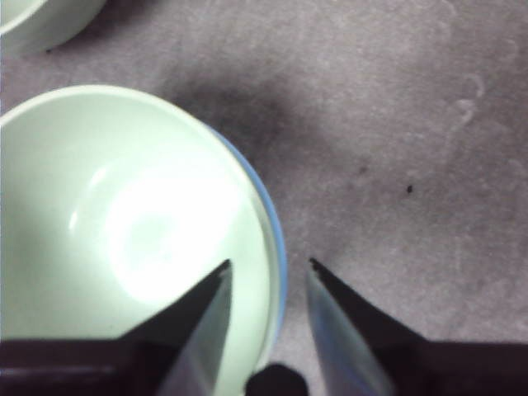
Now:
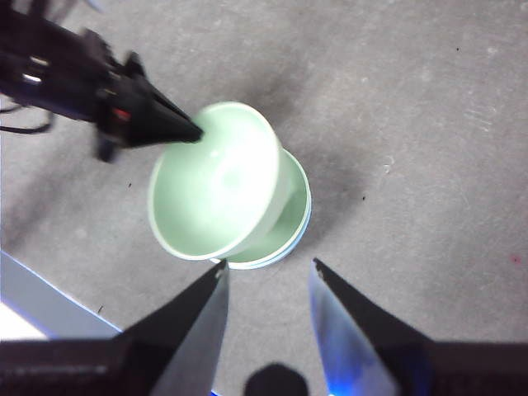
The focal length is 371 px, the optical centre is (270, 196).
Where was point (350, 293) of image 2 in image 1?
on the gripper
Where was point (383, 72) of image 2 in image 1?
out of view
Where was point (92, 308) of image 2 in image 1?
out of view
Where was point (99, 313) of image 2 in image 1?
out of view
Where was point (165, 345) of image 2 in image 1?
on the gripper
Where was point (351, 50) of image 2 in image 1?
out of view
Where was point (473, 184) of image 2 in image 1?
out of view
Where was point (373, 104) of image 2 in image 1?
out of view
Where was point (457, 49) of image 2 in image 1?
out of view
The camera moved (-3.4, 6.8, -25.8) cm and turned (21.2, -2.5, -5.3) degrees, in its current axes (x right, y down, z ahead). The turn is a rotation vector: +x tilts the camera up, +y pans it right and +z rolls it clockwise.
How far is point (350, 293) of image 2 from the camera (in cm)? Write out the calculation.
Same point in image 1: it moves with the camera, so can't triangulate
Estimated depth ≈ 10.4 cm
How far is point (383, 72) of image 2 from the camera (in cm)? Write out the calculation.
Same point in image 1: out of view, so can't triangulate
Estimated depth ≈ 48.7 cm
